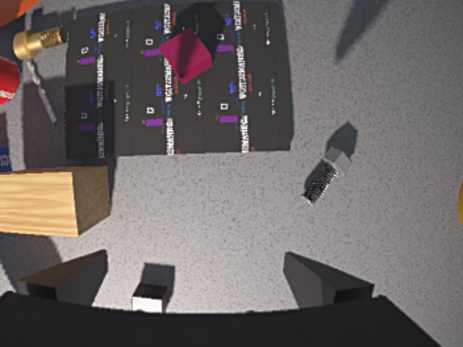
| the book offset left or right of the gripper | left by 1 inch |
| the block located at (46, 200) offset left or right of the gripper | left by 4 inches |
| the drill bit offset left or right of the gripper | left by 6 inches |
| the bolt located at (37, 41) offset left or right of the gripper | left by 6 inches |
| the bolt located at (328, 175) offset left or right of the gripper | right by 5 inches |
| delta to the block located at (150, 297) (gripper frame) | left by 2 inches, down by 3 inches, forward by 3 inches |
